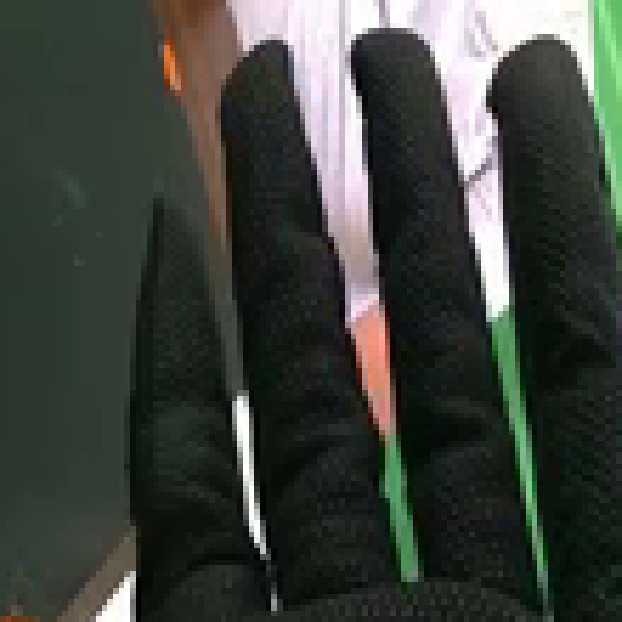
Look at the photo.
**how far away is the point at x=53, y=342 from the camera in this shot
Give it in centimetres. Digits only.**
25.6

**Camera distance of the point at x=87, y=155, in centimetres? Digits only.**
30.3

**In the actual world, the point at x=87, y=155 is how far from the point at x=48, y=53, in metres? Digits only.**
0.028

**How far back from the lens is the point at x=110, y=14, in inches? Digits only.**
13.8

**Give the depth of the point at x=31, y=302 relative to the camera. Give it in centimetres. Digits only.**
25.2

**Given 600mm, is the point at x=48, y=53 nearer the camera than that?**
Yes.

